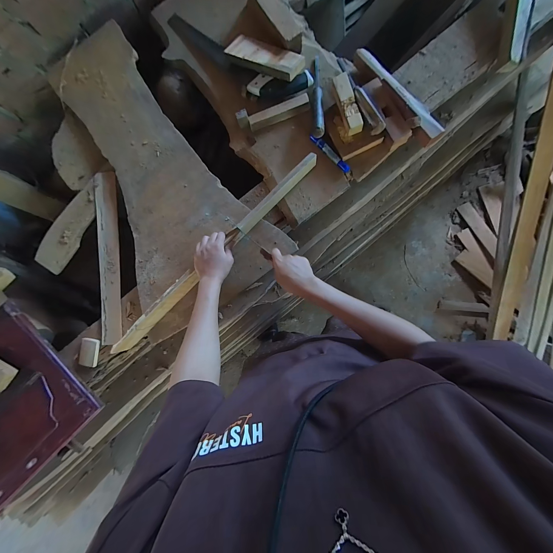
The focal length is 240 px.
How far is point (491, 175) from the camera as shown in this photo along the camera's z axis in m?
1.39

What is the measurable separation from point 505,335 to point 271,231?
4.263 ft

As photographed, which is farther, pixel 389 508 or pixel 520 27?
pixel 520 27

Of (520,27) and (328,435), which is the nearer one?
(328,435)

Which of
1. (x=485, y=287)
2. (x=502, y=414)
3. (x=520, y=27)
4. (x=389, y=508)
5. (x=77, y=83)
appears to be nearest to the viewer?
(x=389, y=508)

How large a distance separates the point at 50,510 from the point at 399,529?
166.1 cm

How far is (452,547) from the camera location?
0.411ft

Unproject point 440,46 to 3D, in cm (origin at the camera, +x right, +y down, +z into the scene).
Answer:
(41.6, -58.5, 60.2)

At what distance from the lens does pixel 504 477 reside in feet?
0.47

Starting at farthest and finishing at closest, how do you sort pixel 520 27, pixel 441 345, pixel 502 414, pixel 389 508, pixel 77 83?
pixel 77 83 > pixel 520 27 > pixel 441 345 > pixel 502 414 > pixel 389 508

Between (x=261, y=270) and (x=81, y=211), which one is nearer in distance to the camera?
(x=261, y=270)

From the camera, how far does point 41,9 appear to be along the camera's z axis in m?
0.68

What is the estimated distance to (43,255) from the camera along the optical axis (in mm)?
701

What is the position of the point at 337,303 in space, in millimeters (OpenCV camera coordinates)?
(116, 50, 447)

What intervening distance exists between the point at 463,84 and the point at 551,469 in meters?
0.82

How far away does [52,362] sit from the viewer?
63.4 cm

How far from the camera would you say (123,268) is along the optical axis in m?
0.69

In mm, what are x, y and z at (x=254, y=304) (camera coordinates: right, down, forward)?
(-73, 93, 776)

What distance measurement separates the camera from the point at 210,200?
636 millimetres

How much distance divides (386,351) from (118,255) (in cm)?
74.3

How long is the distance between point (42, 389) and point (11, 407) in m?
0.08

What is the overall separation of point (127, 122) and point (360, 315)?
0.83 metres

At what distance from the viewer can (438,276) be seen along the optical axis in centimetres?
134.2
